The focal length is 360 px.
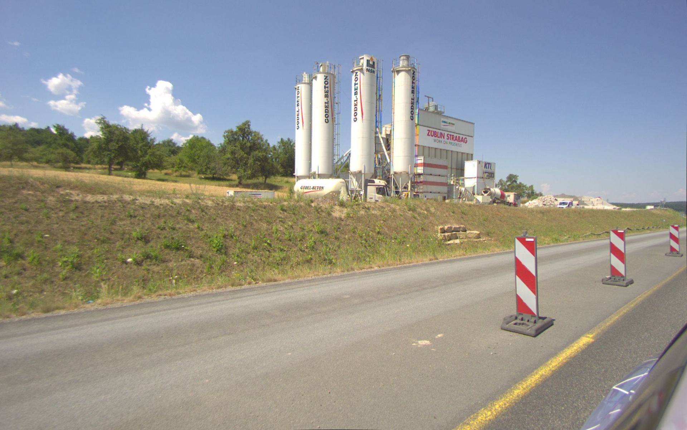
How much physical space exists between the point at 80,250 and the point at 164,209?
289cm

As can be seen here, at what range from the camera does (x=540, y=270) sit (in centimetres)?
957

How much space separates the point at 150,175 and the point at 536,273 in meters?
81.8

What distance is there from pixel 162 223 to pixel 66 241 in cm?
234

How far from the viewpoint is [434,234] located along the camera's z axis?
1803cm

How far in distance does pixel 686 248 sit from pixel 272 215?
18316mm

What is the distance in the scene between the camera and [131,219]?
405 inches

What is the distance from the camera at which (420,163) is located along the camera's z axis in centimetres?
5338

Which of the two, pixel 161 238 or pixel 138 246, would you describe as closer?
pixel 138 246

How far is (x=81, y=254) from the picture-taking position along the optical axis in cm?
858

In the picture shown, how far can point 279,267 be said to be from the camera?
9.60 meters

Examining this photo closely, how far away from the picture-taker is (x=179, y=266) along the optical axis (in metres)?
9.23

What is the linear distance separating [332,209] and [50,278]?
10340 millimetres

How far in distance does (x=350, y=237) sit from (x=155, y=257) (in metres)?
7.54

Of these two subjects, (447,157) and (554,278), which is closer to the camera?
(554,278)

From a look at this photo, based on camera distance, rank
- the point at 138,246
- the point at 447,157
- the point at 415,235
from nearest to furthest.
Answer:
the point at 138,246 → the point at 415,235 → the point at 447,157

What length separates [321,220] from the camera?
1473 centimetres

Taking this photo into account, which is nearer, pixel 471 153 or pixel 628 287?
pixel 628 287

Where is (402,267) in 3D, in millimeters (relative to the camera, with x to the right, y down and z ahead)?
(1766, 1526, 9934)

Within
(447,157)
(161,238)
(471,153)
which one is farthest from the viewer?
(471,153)

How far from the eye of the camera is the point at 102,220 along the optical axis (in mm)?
9747

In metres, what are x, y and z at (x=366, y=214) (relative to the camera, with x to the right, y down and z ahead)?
(1.35, 0.15, 17.20)

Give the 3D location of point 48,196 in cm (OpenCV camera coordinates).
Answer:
(-791, -38, 966)
